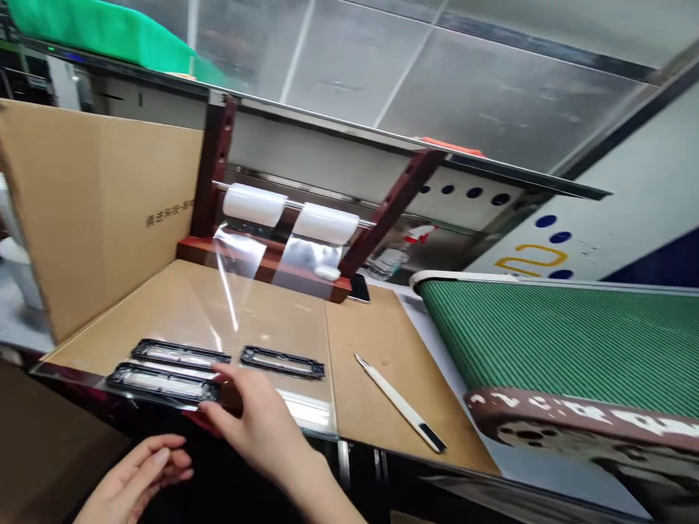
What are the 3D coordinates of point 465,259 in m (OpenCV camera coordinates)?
(0.320, -0.010, 0.807)

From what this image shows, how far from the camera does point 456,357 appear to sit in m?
0.454

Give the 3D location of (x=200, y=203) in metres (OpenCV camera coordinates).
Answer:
(-0.304, -0.166, 0.404)

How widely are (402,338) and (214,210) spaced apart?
0.542 metres

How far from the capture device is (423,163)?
0.418 m

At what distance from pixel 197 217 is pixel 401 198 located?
1.355 feet

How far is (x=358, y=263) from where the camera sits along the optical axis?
531 mm

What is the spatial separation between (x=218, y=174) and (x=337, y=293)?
0.415 metres

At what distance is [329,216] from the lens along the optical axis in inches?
17.65

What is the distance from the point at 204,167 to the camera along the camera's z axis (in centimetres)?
36.0

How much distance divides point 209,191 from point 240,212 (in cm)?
8.7

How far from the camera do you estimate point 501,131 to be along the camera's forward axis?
1.910ft

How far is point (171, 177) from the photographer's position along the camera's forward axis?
31.7 centimetres

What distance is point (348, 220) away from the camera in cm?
46.1

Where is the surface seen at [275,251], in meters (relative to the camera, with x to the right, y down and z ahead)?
(-0.164, -0.030, 0.490)

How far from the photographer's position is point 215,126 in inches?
12.60
